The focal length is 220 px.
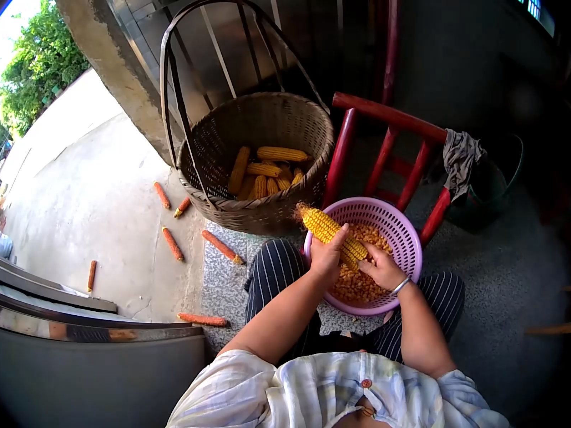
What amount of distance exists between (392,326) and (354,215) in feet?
1.007

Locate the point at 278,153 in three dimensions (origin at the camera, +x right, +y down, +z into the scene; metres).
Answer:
(-0.029, -0.251, 0.895)

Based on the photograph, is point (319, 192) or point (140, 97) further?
point (140, 97)

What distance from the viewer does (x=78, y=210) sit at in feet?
3.694

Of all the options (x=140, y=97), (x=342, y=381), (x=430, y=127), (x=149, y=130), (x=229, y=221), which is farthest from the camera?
(x=149, y=130)

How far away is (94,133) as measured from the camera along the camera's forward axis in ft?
5.257

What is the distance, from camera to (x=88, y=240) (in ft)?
3.318

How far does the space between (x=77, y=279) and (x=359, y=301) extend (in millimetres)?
1571

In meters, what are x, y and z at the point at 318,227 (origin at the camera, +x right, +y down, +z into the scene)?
(0.066, 0.028, 0.436)

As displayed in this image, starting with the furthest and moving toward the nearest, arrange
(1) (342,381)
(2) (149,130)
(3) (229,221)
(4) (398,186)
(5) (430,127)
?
(2) (149,130)
(3) (229,221)
(4) (398,186)
(5) (430,127)
(1) (342,381)

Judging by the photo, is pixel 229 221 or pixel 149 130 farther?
pixel 149 130

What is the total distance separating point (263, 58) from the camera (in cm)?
62.5

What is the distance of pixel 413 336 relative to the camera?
0.295m

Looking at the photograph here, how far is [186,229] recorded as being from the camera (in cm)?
95.8

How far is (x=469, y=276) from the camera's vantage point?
29.09 inches

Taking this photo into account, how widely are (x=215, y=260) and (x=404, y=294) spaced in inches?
29.46

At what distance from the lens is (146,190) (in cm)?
109.6

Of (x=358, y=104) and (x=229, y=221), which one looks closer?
(x=358, y=104)

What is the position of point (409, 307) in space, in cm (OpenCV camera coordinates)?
(22.4, 16.9, 32.6)

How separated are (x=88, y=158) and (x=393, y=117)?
7.435 feet

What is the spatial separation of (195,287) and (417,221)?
1.015m

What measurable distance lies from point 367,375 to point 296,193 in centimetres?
41.2

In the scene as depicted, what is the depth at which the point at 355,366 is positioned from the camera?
22.3 cm
